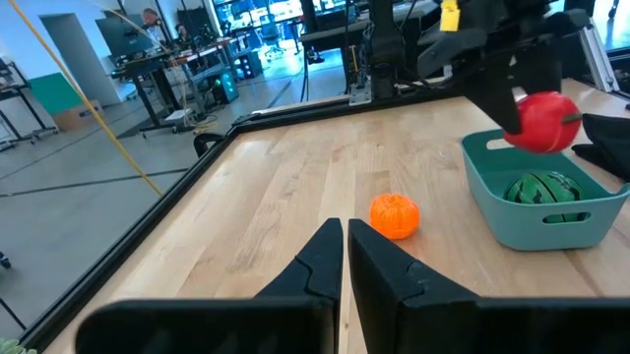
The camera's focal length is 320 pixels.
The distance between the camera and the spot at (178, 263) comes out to 39.6 cm.
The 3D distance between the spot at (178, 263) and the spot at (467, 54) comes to 39.0 cm.
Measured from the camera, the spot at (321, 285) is 6.2 cm away.
